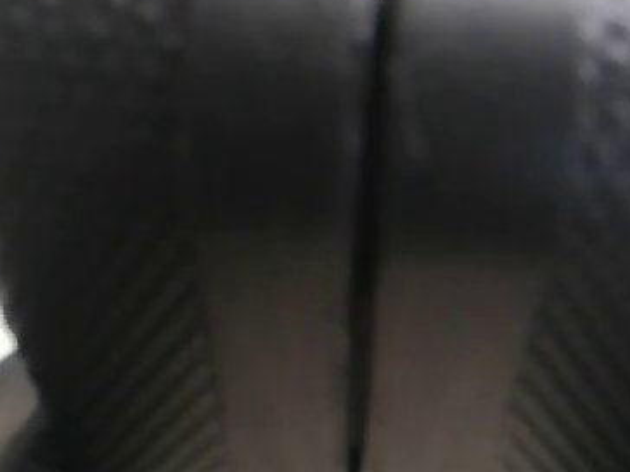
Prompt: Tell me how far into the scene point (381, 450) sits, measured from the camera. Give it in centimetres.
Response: 6.9 cm

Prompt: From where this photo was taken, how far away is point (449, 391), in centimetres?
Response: 6.2 cm

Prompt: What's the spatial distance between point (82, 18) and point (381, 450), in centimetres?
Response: 4.0 cm

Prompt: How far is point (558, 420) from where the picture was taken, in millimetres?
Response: 64 mm

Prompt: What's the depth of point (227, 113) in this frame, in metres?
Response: 0.048 m

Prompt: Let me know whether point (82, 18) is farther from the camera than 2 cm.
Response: yes

